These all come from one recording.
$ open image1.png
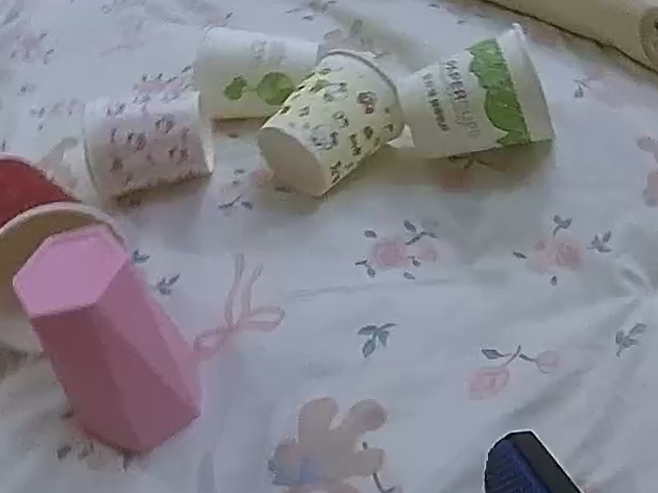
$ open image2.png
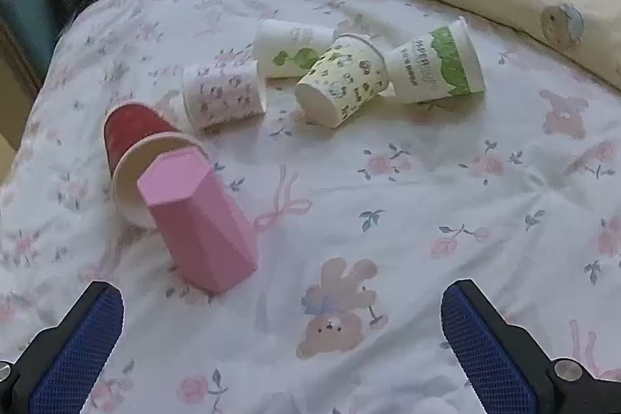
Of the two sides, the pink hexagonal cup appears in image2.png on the left.
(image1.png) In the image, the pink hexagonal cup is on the left.
